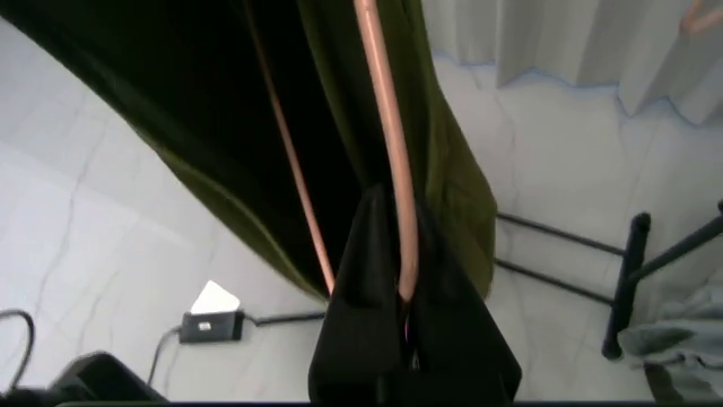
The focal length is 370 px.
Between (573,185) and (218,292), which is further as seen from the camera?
(218,292)

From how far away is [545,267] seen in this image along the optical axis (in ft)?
3.41

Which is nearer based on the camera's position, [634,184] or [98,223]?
[634,184]

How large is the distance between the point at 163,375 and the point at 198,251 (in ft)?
1.43

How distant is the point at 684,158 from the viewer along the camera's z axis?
3.477ft

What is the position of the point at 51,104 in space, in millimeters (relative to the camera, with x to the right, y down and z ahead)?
(-1794, -579, 2113)

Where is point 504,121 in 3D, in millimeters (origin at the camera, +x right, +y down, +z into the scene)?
(516, -288, 1278)

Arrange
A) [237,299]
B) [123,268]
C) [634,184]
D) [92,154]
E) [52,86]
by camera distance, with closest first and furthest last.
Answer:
[634,184], [237,299], [123,268], [92,154], [52,86]

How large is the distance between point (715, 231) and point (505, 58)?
0.84m

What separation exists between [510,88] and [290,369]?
1.22 metres

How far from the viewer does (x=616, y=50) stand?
1.09 metres

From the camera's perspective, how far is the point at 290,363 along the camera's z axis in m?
1.12

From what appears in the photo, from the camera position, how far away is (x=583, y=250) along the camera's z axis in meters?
1.03

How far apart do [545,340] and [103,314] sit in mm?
1510

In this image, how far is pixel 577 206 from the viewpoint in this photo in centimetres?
108.5

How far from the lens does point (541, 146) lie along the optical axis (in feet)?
3.94

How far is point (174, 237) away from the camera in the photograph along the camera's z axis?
4.744ft

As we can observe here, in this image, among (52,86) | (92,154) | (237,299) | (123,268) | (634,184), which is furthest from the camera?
(52,86)

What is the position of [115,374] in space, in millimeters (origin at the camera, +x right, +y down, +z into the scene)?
(-279, 197, 415)

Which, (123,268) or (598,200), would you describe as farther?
(123,268)

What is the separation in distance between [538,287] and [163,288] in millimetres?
1277

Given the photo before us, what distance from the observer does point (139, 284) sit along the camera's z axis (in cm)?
138.2

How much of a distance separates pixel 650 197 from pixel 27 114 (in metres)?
3.04
